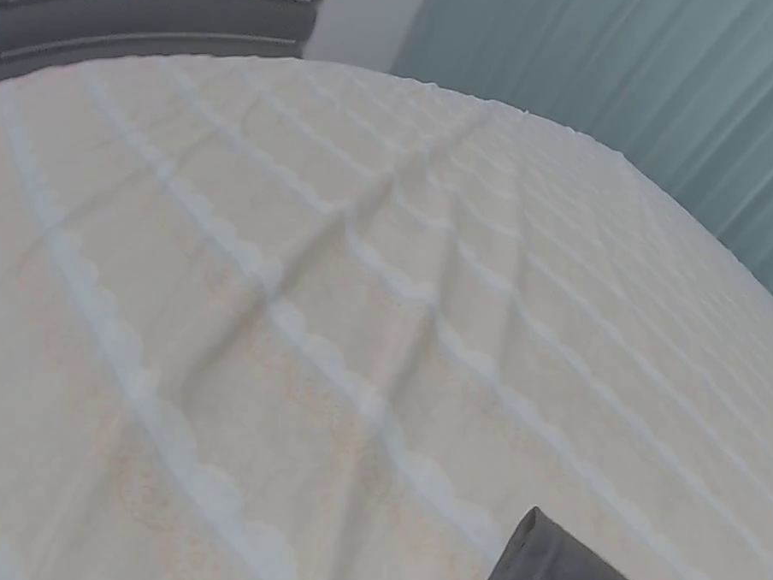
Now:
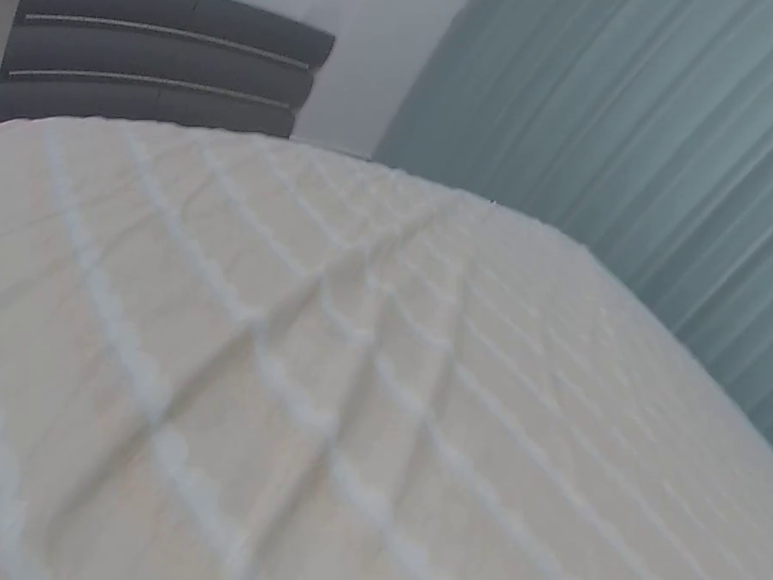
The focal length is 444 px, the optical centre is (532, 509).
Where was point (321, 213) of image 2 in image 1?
[372, 124]
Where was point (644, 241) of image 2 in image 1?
[677, 146]
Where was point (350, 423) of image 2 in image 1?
[447, 297]
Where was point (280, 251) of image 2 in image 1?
[345, 156]
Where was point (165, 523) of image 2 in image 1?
[297, 378]
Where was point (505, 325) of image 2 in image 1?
[563, 221]
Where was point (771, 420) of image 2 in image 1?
out of view
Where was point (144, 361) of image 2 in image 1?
[246, 247]
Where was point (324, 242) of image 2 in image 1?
[382, 149]
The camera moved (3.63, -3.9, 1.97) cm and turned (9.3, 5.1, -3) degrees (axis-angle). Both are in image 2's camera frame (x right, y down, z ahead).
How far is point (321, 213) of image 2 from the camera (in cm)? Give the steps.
In image 1: (372, 124)
Lens distortion: too large to triangulate
Estimated depth ≈ 36.9 cm
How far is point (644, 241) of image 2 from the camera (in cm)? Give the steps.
In image 1: (677, 146)
Lens distortion: too large to triangulate
Estimated depth ≈ 136.5 cm
